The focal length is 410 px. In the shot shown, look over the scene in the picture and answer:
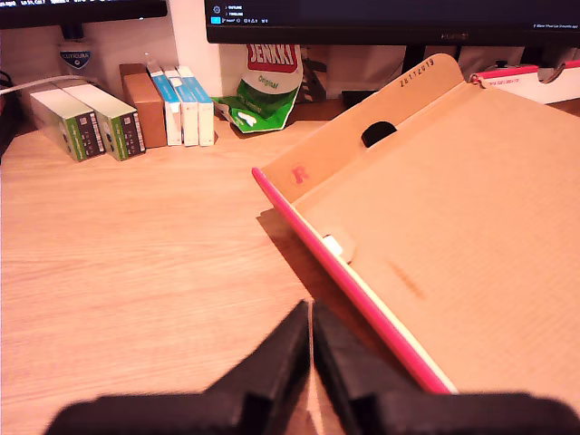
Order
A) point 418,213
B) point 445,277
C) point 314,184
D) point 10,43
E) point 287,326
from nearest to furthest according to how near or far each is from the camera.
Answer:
1. point 287,326
2. point 445,277
3. point 418,213
4. point 314,184
5. point 10,43

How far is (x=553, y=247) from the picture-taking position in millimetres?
248

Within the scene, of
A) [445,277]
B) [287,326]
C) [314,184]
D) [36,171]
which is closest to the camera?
[287,326]

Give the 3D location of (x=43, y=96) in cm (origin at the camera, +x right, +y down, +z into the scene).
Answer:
(-28.3, -14.3, 45.4)

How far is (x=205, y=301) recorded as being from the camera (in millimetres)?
290

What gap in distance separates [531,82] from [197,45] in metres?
0.402

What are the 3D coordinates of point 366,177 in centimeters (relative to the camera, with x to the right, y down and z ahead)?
(5.5, -4.0, 33.9)

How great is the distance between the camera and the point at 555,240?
25.0 cm

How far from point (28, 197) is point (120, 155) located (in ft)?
0.317

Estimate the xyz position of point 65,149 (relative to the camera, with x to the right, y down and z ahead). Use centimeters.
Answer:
(-25.5, -8.4, 44.8)

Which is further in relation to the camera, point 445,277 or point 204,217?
point 204,217

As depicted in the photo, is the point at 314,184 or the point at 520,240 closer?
the point at 520,240

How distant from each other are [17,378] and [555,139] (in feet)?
1.266

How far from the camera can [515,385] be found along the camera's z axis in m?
0.205

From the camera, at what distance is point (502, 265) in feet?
0.818

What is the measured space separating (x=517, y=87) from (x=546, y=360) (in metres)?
0.268

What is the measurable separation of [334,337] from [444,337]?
150 millimetres

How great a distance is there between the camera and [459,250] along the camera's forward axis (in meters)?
0.265

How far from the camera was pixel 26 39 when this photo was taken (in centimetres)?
49.0

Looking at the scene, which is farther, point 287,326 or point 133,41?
point 133,41

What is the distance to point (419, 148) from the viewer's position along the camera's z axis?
0.340m

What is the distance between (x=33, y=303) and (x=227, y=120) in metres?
0.338

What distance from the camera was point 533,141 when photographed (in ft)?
1.002
